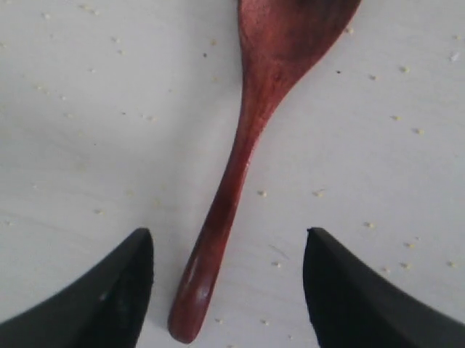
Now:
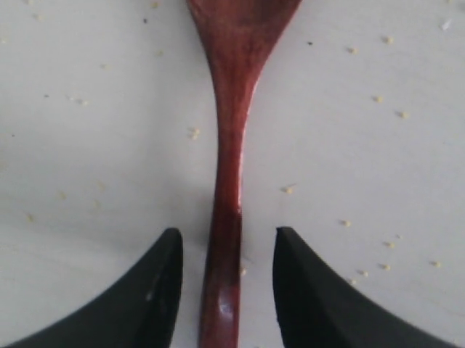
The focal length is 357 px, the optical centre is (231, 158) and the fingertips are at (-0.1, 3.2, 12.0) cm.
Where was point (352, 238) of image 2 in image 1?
[375, 238]
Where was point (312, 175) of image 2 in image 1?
[339, 182]
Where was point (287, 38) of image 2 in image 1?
[318, 69]
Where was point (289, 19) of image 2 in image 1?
[316, 61]
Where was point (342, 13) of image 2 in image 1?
[366, 48]
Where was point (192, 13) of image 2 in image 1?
[240, 41]
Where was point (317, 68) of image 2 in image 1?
[345, 92]
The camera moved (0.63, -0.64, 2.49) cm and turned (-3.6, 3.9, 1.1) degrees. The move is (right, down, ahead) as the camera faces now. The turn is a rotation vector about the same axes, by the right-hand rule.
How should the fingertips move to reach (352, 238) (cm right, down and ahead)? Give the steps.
In image 1: (375, 238)
Lens distortion: small
With the camera's turn undone = (375, 238) rotated by (3.6, -3.9, -1.1) degrees = (347, 211)
Shift in y = 211 - 238 = -27 px
Pixels from centre = 211 - 158 = 53 px
Depth = (focal length * move down - pixels from centre * move ahead) / shift = (357 * (-0.64) - 53 * 2.49) / (-27) = (-228.48 - 131.97) / (-27) = -360.45 / (-27) = 13.3 cm
Right of the camera = (x - centre x) * depth / focal length = (352 - 231) * 13.3 / 357 = 4.5 cm
Down from the camera = (y - centre y) * depth / focal length = (238 - 158) * 13.3 / 357 = 3.0 cm
Offset = (right, down, depth) - fingertips = (4.5, 3.0, 13.3) - (-0.1, 3.2, 12.0) = (4.6, -0.2, 1.3) cm
Between the fingers? maybe
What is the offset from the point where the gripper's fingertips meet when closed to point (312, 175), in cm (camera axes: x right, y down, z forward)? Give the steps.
In image 1: (339, 182)
Lens distortion: small
With the camera's turn undone = (339, 182) rotated by (3.6, -3.9, -1.1) degrees = (313, 157)
Shift in y = 157 - 175 = -18 px
Pixels from centre = 157 - 158 = -1 px
Depth = (focal length * move down - pixels from centre * move ahead) / shift = (357 * (-0.64) - (-1) * 2.49) / (-18) = (-228.48 - (-2.49)) / (-18) = -225.99 / (-18) = 12.6 cm
Right of the camera = (x - centre x) * depth / focal length = (312 - 231) * 12.6 / 357 = 2.9 cm
Down from the camera = (y - centre y) * depth / focal length = (175 - 158) * 12.6 / 357 = 0.6 cm
Offset = (right, down, depth) - fingertips = (2.9, 0.6, 12.6) - (-0.1, 3.2, 12.0) = (3.0, -2.6, 0.6) cm
Between the fingers? no
